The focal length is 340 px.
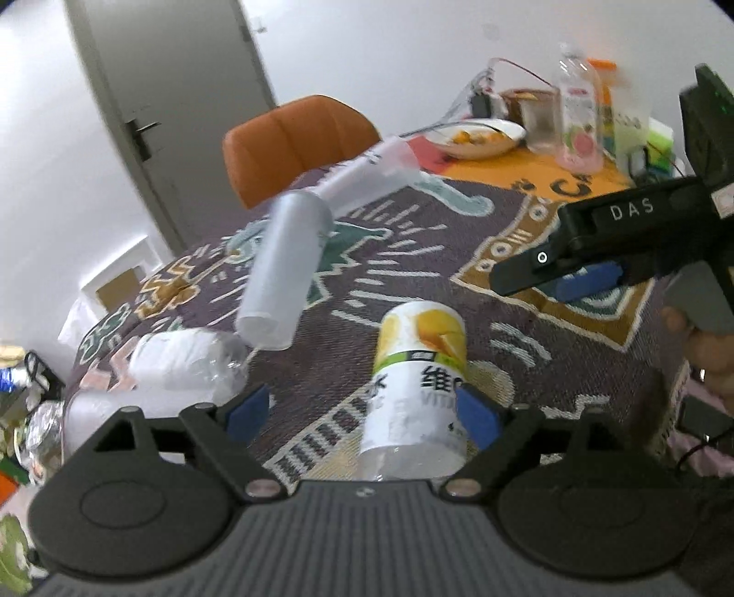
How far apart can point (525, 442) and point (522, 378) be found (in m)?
0.168

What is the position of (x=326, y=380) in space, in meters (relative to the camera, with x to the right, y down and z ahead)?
(-0.031, 0.059, 0.272)

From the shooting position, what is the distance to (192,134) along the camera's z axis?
1.383 metres

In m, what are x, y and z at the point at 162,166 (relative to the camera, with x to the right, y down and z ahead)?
(-0.983, -0.682, 1.351)

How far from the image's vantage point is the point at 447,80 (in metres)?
0.866

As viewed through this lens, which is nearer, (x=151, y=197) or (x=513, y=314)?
(x=513, y=314)

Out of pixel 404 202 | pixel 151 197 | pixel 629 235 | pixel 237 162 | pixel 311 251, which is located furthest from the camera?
pixel 151 197

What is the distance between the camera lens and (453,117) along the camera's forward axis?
819 millimetres

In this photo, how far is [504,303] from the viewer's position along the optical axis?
0.280 m

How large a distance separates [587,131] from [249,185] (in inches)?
28.34

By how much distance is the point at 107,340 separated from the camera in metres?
0.415

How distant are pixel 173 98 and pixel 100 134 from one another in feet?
1.307

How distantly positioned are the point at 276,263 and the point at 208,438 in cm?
25.9

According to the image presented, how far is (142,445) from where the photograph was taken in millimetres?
69

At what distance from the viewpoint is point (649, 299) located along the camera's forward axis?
23.2cm

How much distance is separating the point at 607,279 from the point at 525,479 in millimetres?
207

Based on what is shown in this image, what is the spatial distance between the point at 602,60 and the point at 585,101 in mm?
321

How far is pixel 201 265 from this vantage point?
47.8 cm

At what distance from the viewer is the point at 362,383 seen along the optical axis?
261mm

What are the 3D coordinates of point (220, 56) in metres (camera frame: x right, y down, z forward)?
(-0.731, -1.279, 1.279)

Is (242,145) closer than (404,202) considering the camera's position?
No

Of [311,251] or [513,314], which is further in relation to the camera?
[311,251]

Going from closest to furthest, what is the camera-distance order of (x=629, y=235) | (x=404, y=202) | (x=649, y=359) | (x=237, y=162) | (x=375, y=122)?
1. (x=629, y=235)
2. (x=649, y=359)
3. (x=404, y=202)
4. (x=237, y=162)
5. (x=375, y=122)
